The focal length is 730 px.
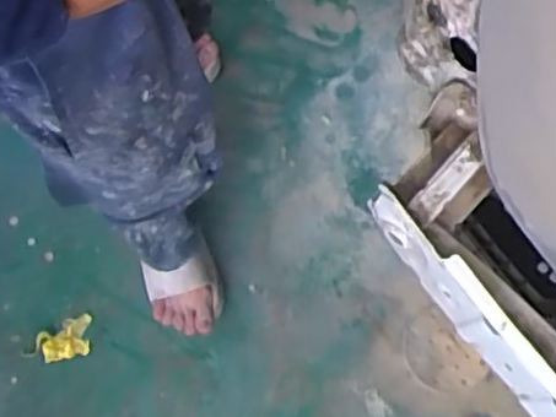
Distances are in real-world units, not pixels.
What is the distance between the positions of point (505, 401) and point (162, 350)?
560 millimetres

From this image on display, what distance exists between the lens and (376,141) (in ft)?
4.236

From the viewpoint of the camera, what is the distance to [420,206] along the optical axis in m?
0.758

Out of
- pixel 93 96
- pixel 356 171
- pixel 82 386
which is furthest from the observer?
pixel 356 171

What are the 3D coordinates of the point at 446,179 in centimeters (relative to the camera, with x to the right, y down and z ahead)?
(17.6, -3.0, 76.9)

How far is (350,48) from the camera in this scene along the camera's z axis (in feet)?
4.392

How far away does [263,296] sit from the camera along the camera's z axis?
47.87 inches

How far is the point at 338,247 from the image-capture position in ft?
4.081

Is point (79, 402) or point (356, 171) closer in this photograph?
point (79, 402)

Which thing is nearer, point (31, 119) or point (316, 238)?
point (31, 119)

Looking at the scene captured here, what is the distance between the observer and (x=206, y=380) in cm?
117.6

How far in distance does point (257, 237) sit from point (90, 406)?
38.3 centimetres

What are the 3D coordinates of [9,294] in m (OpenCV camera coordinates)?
(-0.444, 0.143, 1.200)

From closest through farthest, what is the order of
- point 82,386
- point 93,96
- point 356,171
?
1. point 93,96
2. point 82,386
3. point 356,171

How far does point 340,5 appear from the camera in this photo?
135.7 cm

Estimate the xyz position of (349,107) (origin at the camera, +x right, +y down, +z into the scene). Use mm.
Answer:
(126, -180, 1304)

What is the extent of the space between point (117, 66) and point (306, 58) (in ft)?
2.789

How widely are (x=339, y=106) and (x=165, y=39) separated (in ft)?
2.603

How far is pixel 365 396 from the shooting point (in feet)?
3.927

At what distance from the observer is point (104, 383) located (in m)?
1.158

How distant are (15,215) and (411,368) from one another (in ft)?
2.296

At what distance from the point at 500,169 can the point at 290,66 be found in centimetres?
95.8
